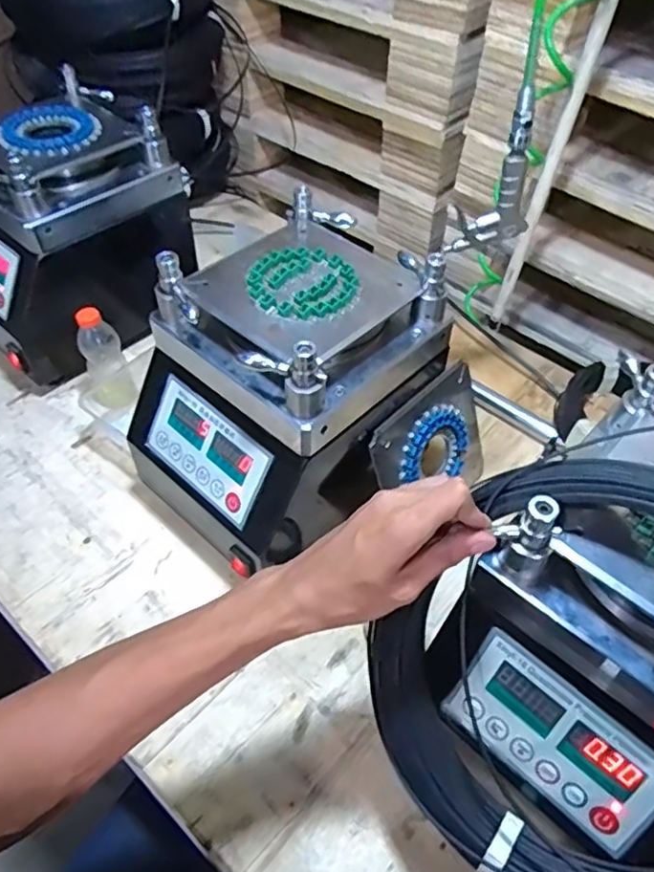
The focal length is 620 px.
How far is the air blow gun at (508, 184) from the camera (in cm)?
66.6
